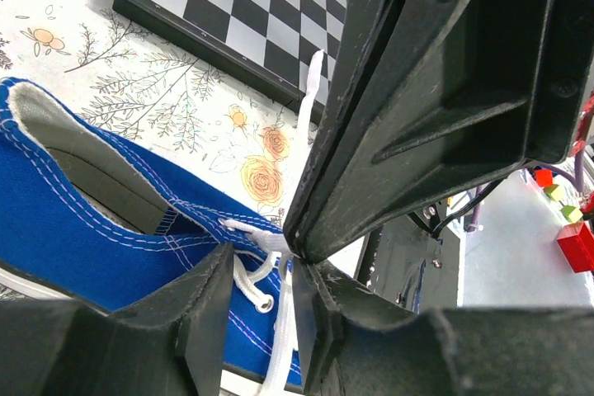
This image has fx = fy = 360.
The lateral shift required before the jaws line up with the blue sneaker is 0.066 metres to the left.
